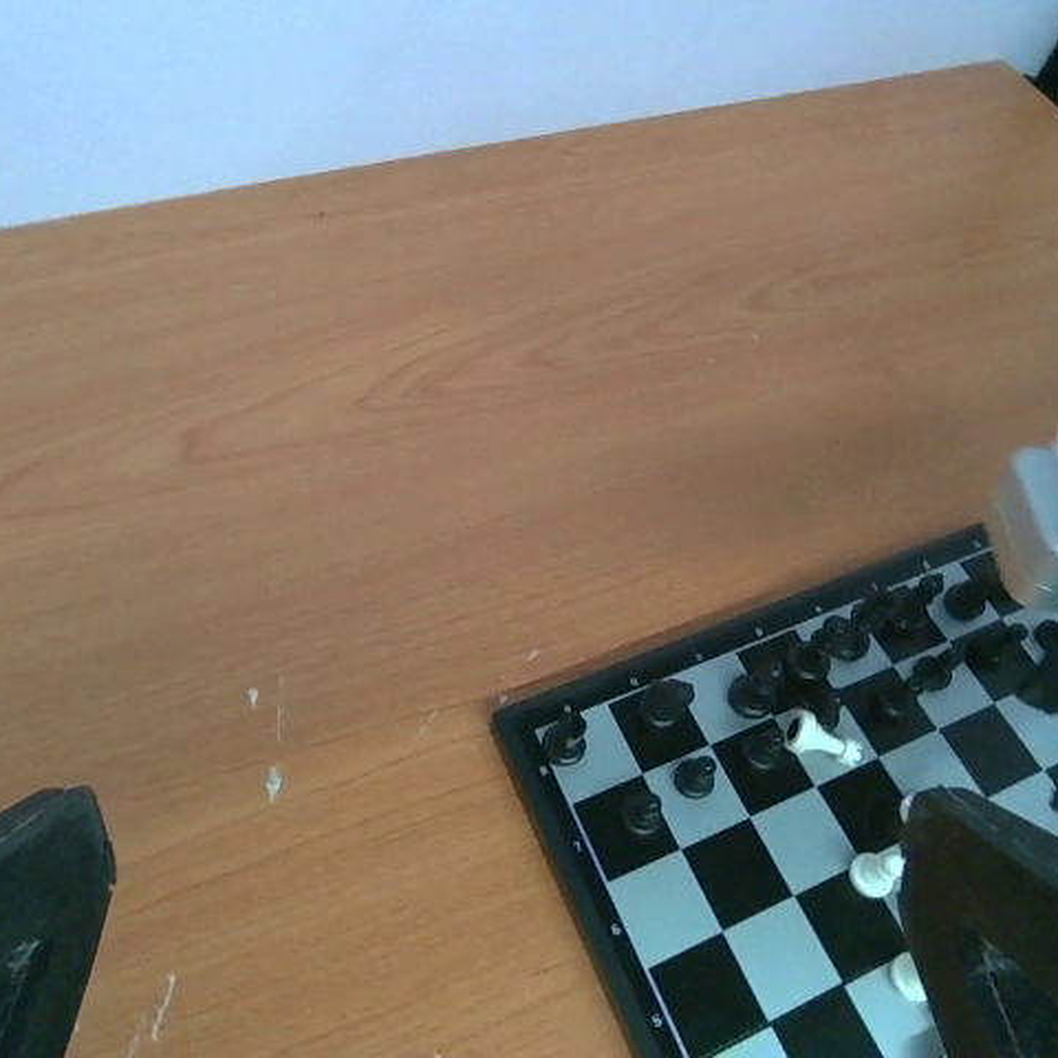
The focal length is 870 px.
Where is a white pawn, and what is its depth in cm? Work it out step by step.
Location: (805, 737)
Opposite edges: (787, 729), (860, 745)
Size in pixels = √((860 - 787)² + (745 - 729)²) = 75 px
Actual size ≈ 2.9 cm
Distance = focal length · actual size / size in pixels = 870 · 2.9 / 75 = 33.6 cm
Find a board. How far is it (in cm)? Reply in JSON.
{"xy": [737, 946], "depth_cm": 31.1}
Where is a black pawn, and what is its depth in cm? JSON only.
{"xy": [693, 776], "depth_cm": 33.6}
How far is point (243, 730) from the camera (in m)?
0.359
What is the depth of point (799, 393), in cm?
48.1
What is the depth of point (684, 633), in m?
0.396
